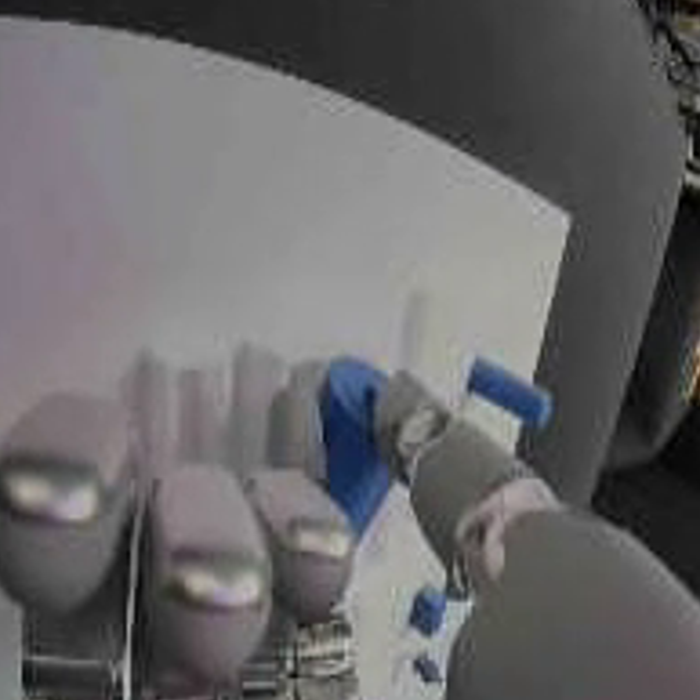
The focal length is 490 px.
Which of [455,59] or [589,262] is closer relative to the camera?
[455,59]

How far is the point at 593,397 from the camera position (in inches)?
19.02

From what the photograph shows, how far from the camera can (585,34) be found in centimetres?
26.8

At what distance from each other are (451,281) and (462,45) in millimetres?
82

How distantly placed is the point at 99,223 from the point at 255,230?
45 millimetres

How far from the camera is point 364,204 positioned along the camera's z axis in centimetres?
17.1

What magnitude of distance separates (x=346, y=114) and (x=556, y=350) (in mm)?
259

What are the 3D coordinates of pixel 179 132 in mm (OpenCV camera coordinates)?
(-42, -46, 120)

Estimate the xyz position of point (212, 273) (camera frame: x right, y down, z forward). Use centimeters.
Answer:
(-3.8, -1.8, 13.5)

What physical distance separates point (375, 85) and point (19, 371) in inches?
5.12

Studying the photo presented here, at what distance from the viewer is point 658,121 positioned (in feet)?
1.369

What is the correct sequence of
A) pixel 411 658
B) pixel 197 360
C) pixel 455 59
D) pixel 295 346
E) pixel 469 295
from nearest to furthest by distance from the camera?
pixel 197 360 → pixel 295 346 → pixel 455 59 → pixel 469 295 → pixel 411 658

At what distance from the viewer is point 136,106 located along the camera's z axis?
11.1cm

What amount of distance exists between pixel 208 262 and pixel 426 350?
110 mm

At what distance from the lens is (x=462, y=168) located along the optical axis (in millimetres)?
207

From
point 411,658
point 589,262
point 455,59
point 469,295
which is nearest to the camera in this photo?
point 455,59

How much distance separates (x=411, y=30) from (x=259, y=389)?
0.117m

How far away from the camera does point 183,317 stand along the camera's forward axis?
0.430ft

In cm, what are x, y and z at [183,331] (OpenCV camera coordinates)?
(-4.5, -0.6, 13.2)

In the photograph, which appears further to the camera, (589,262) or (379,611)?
(589,262)

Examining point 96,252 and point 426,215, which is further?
point 426,215

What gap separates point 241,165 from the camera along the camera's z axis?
135 mm

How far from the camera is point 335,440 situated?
0.143 metres
